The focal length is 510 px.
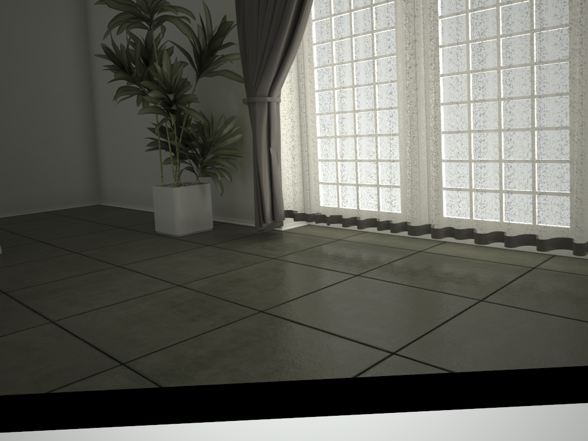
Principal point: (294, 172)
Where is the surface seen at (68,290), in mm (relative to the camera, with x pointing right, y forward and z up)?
(-1077, 2416, -564)

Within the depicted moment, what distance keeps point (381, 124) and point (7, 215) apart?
4107mm

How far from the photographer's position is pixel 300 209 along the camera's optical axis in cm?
346

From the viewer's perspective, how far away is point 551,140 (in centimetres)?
231

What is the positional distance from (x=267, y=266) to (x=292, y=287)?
0.40 m

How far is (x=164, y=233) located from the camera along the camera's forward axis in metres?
3.75

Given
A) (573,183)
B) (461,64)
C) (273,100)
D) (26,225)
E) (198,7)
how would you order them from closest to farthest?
(573,183)
(461,64)
(273,100)
(198,7)
(26,225)

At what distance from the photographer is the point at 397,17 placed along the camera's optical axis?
281 cm

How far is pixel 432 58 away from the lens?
2651 mm

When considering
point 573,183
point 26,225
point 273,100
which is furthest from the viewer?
point 26,225

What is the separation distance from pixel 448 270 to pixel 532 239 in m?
0.43

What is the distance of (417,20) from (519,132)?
797mm

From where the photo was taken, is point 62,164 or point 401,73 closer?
point 401,73

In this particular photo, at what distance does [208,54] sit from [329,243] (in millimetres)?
1536

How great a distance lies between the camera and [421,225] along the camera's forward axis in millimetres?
2814

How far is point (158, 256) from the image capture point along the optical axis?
304cm

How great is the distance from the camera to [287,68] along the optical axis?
325 centimetres

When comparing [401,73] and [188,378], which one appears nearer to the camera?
[188,378]

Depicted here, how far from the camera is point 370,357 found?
1554mm

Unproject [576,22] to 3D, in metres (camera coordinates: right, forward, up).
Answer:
(1.21, 2.18, 0.65)

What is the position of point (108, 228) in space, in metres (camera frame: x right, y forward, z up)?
(-1.50, 4.10, -0.46)

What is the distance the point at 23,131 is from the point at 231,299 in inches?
160

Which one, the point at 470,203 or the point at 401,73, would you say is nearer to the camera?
the point at 470,203
